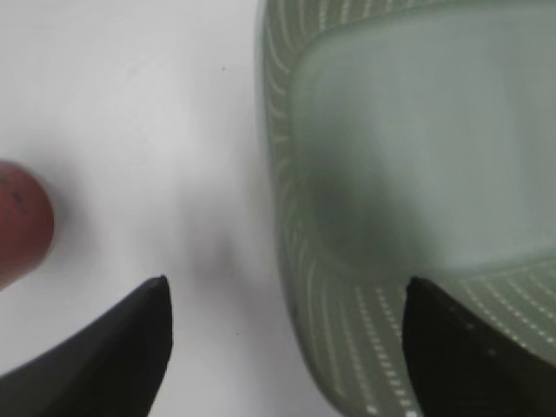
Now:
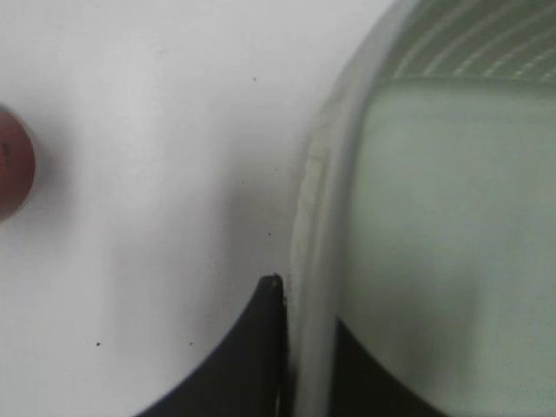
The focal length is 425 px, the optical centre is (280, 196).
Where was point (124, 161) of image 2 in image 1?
[130, 183]
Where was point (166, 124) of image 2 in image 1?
[158, 138]
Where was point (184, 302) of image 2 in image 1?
[222, 301]
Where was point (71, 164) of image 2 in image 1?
[84, 199]
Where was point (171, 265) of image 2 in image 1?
[200, 269]
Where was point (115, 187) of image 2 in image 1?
[128, 209]
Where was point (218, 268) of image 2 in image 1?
[244, 260]
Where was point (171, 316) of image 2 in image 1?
[214, 317]
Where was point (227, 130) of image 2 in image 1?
[216, 127]
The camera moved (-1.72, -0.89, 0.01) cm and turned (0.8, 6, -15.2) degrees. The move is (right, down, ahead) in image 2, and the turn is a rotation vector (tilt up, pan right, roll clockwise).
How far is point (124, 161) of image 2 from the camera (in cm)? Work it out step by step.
Match in image 1: (130, 183)
Lens distortion: small
Corrected for the turn = (130, 183) rotated by (-0.8, -6, 15.2) degrees = (87, 142)
Disparity in x = 87 - 124 = -37 px
Pixels from centre = 87 - 280 = -193 px
Depth = (focal length * move right - pixels from centre * move ahead) / disparity = (425 * (-1.72) - (-193) * 0.01) / (-37) = (-731 - (-1.93)) / (-37) = -729.07 / (-37) = 19.7 cm
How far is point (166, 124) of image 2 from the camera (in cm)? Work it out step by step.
Match in image 1: (158, 138)
Lens distortion: small
Corrected for the turn = (158, 138) rotated by (-0.8, -6, 15.2) degrees = (129, 105)
Disparity in x = 129 - 166 = -37 px
Pixels from centre = 129 - 280 = -151 px
Depth = (focal length * move right - pixels from centre * move ahead) / disparity = (425 * (-1.72) - (-151) * 0.01) / (-37) = (-731 - (-1.51)) / (-37) = -729.49 / (-37) = 19.7 cm
